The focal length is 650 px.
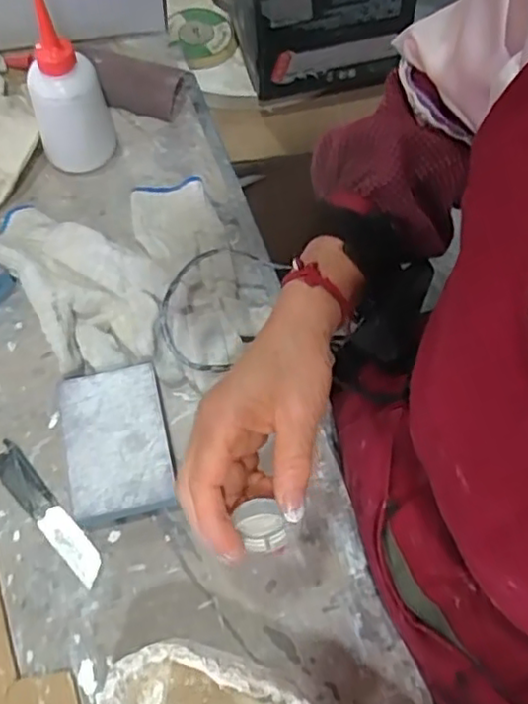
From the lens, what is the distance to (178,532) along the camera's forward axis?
1.474ft

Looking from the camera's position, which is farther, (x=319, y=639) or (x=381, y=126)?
(x=319, y=639)

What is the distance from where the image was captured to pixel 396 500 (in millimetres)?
394

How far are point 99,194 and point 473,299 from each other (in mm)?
391

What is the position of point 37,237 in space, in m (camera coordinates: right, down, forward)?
(-0.178, -0.090, 0.503)

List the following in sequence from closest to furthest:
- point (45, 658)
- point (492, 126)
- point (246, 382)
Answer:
point (492, 126) < point (246, 382) < point (45, 658)

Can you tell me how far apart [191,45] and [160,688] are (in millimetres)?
816

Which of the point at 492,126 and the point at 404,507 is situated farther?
the point at 404,507

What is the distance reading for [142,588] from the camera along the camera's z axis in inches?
17.10

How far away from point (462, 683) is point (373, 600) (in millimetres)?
85

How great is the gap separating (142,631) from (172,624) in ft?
0.061

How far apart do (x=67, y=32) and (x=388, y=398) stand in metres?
0.472

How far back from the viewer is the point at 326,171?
392mm

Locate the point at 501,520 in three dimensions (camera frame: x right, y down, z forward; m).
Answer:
(0.087, 0.061, 0.246)

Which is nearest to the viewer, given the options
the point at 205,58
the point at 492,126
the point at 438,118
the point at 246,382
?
the point at 492,126

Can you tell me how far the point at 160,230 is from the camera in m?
0.521

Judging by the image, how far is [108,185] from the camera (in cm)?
55.6

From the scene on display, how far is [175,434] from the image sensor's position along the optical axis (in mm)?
478

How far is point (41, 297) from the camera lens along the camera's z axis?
47.6 cm

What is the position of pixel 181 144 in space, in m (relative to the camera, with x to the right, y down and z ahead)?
(-0.076, -0.190, 0.580)

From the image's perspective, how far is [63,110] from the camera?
492mm

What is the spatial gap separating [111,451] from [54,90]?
27.8 centimetres

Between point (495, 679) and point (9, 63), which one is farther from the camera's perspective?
point (9, 63)
